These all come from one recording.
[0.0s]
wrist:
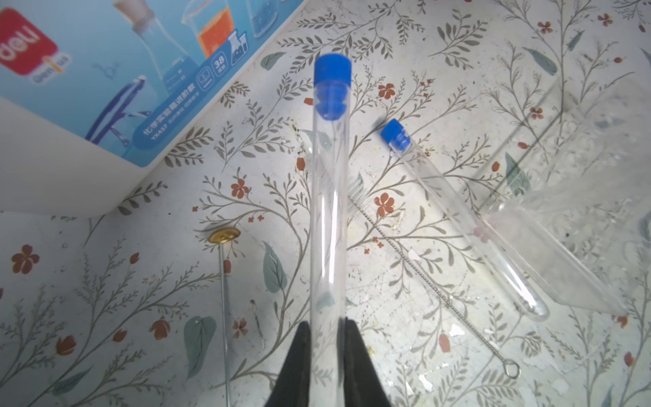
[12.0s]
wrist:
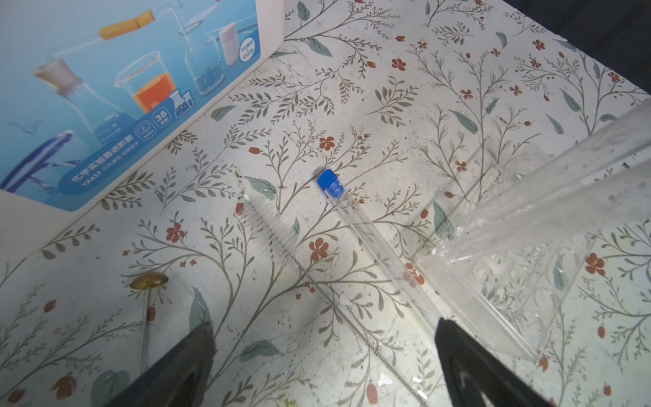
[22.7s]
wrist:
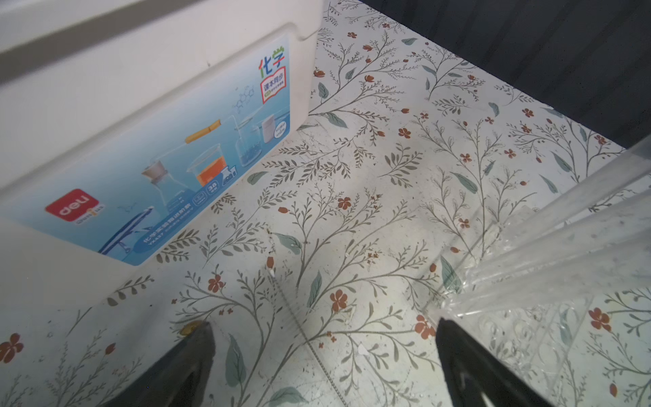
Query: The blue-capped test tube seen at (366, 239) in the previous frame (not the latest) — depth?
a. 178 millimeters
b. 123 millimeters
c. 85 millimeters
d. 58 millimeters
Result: a
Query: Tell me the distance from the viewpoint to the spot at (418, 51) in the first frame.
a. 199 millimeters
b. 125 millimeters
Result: a
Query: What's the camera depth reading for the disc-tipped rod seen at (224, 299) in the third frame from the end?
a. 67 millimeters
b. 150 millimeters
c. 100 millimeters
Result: b
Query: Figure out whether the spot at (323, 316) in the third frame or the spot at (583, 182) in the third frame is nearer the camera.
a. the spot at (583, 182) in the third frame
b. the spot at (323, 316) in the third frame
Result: b
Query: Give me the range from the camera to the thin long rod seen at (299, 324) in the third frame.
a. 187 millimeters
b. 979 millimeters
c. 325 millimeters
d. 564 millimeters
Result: a
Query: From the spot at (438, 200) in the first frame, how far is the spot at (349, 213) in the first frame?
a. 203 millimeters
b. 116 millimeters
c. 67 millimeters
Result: c
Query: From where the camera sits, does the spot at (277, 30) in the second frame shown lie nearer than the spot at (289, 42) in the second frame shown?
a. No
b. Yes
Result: b
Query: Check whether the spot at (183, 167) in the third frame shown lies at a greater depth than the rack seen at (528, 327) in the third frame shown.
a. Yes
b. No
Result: b
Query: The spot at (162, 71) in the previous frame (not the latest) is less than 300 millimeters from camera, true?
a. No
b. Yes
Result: b
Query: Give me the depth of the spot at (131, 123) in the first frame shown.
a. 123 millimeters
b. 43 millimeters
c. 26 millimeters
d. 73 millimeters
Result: a
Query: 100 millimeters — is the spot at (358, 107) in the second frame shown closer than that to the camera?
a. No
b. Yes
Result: a
